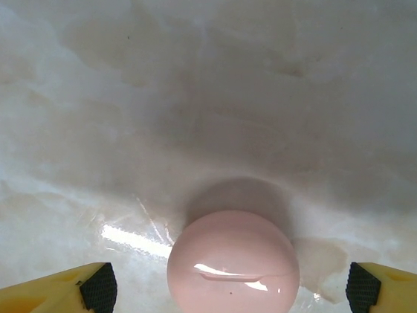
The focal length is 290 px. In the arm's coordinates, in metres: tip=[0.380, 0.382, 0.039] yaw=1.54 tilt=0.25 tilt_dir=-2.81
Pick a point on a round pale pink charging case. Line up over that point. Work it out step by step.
Round pale pink charging case: pixel (233, 273)
Spot straight below the gripper: (233, 269)
Error right in the image ≈ 0.000 m
Error up in the image ≈ -0.002 m
Image right, in the arm's axes = (cos(yaw), sin(yaw)) = (cos(1.54), sin(1.54)) = (0.031, 1.000)
Image up, in the arm's axes = (-sin(yaw), cos(yaw)) = (-1.000, 0.031)
Move = error right × image right + error up × image up = 0.000 × (0.031, 1.000) + (-0.002) × (-1.000, 0.031) = (0.002, 0.000) m
New position = tip + move = (0.380, 0.382) + (0.002, 0.000) = (0.382, 0.382) m
Length of the move = √(0.002² + 0.000²) = 0.002 m
Lined up already (within 0.02 m)? 0.002 < 0.02, so yes
